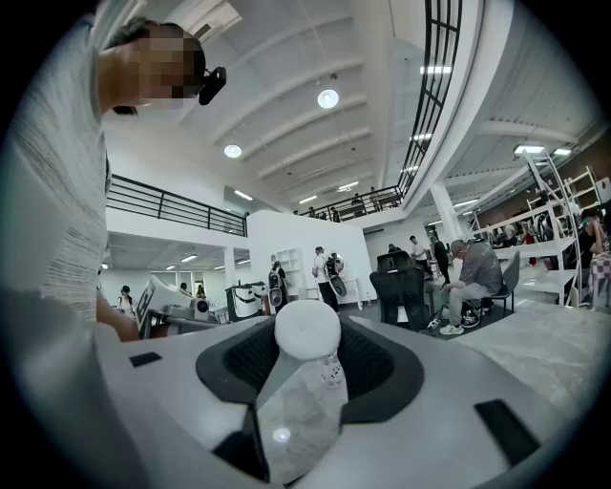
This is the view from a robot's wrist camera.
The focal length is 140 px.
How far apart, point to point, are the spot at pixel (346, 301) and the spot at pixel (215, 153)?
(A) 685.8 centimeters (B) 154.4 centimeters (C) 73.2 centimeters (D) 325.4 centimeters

A

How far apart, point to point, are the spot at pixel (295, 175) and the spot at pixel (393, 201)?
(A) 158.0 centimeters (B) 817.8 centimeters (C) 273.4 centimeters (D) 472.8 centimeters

D

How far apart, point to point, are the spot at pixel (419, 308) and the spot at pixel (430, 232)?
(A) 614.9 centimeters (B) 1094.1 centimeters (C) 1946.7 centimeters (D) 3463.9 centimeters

A

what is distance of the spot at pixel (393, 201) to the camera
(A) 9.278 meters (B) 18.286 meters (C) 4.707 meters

C

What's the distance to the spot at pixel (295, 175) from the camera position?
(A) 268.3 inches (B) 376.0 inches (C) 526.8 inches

A

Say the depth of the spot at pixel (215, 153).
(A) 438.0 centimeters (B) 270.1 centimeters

A

